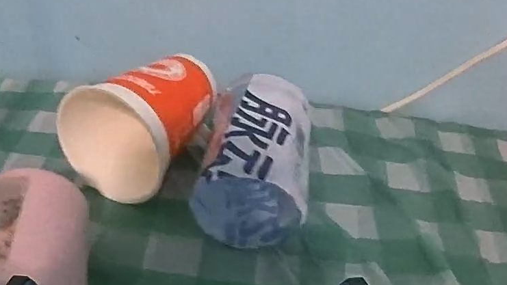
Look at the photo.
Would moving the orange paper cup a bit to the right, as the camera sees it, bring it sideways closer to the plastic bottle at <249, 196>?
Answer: yes
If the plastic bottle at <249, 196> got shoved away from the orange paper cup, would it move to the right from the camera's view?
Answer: yes
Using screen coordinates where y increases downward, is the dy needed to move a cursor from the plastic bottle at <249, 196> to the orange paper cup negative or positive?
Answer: negative
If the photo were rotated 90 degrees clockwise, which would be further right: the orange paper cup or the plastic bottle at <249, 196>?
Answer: the orange paper cup
